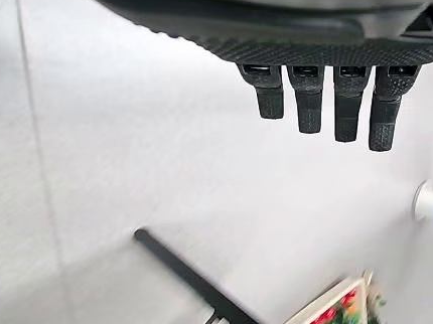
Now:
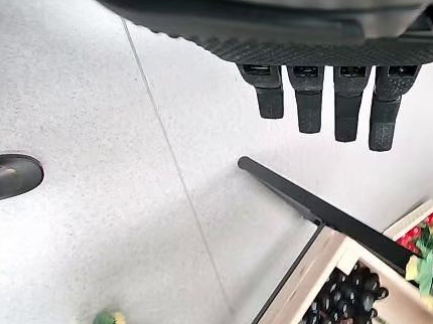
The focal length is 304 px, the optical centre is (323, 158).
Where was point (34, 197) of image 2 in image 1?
out of view
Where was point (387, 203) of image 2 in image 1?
[300, 280]
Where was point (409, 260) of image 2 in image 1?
out of view
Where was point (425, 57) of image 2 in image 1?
on the gripper
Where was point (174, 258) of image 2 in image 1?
out of view
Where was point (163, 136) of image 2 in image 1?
[46, 201]
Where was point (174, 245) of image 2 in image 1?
out of view
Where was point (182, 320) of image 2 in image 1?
out of view
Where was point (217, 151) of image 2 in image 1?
[110, 221]
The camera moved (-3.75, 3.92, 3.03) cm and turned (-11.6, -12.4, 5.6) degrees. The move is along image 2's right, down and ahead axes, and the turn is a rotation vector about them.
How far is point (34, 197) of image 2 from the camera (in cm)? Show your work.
Same point in image 1: out of view, so can't triangulate
Estimated depth ≈ 46.9 cm
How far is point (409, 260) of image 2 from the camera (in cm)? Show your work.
Same point in image 1: out of view, so can't triangulate
Estimated depth ≈ 35.7 cm
